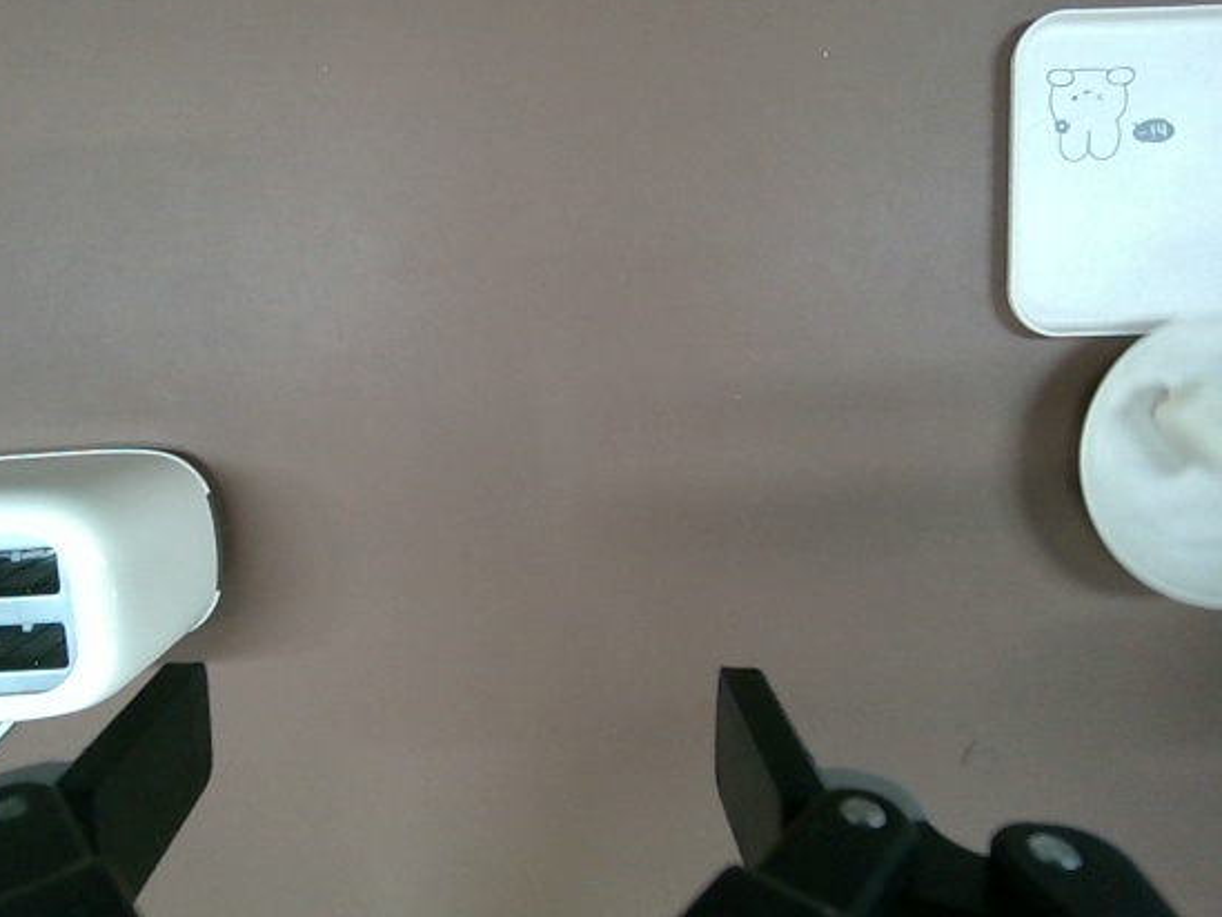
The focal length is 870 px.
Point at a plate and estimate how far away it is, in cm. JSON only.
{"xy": [1156, 475], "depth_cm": 60.7}
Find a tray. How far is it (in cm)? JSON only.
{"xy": [1122, 208], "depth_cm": 59.2}
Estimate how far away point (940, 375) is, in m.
0.61
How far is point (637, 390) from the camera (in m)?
0.61
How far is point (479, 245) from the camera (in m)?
0.60
